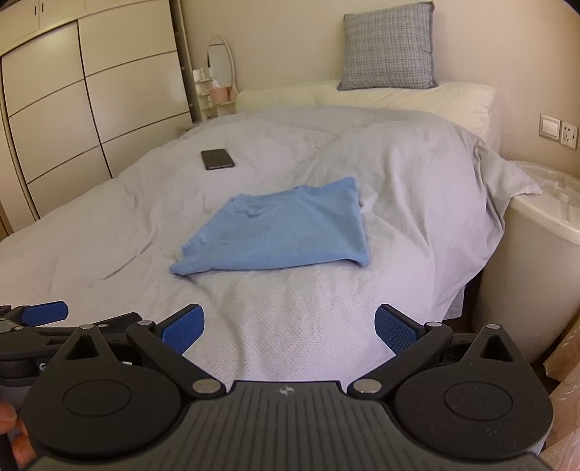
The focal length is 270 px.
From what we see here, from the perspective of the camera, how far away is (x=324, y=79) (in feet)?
3.78

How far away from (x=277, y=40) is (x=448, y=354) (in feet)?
5.49

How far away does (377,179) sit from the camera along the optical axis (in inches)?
18.52

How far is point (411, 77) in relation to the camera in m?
0.72

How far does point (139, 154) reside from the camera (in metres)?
1.92

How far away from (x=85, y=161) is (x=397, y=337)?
2.32 meters

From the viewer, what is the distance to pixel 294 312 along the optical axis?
279 millimetres

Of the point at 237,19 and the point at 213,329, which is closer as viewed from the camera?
the point at 213,329

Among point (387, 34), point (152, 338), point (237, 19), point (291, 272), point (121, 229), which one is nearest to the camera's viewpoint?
point (152, 338)

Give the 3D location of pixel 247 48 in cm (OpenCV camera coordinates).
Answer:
(-25.2, -129.0, 141.2)

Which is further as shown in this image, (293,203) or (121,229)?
(121,229)

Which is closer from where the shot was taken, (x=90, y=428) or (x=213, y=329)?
(x=90, y=428)

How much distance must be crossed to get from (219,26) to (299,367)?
220.9 centimetres

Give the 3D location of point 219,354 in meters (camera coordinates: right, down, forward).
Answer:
(-0.067, 0.111, 0.249)

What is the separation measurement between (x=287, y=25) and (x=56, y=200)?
203.2 cm

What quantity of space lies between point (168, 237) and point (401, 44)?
0.96 metres

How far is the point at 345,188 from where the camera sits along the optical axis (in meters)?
0.47

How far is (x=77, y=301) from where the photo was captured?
0.36 meters

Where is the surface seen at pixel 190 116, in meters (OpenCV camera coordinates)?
(-0.860, -1.146, 2.111)

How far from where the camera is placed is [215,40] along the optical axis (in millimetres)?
1586

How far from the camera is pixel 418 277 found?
0.34 metres

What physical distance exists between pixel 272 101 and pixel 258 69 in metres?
0.41

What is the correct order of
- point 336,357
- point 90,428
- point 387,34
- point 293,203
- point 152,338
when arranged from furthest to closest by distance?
point 387,34, point 293,203, point 336,357, point 152,338, point 90,428
